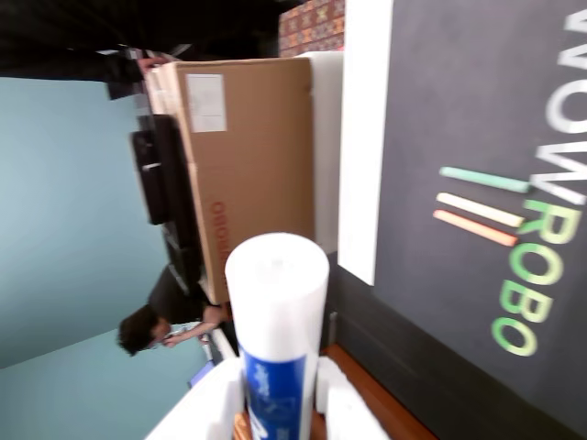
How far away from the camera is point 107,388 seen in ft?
8.315

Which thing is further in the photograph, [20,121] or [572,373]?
[20,121]

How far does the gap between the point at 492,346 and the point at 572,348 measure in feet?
0.254

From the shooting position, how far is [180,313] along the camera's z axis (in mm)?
1651

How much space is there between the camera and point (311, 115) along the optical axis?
1.828 ft

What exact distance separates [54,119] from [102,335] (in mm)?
1920

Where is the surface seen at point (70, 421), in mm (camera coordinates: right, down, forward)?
(-1633, 1451, 2316)

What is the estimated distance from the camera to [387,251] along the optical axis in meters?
0.447

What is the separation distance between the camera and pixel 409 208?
39.5 cm

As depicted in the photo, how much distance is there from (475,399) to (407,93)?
1234mm

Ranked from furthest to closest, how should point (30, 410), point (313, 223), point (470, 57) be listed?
point (30, 410) → point (313, 223) → point (470, 57)

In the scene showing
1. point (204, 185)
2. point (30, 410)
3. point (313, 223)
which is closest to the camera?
point (204, 185)

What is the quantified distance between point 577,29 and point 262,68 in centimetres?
38.0

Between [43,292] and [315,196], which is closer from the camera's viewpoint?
[315,196]

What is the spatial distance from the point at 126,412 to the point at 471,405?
237.1 cm

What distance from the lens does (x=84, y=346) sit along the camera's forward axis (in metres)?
2.851

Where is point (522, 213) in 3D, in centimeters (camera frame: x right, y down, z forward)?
(20.7, -1.0, 28.6)

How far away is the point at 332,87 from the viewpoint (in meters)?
0.535

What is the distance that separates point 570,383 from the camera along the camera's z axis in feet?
0.919

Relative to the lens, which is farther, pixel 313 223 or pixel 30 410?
pixel 30 410

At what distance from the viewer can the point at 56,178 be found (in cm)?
225.3

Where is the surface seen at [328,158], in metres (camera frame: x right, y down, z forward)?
(0.069, -0.124, 0.590)

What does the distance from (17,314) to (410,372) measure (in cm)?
289.6
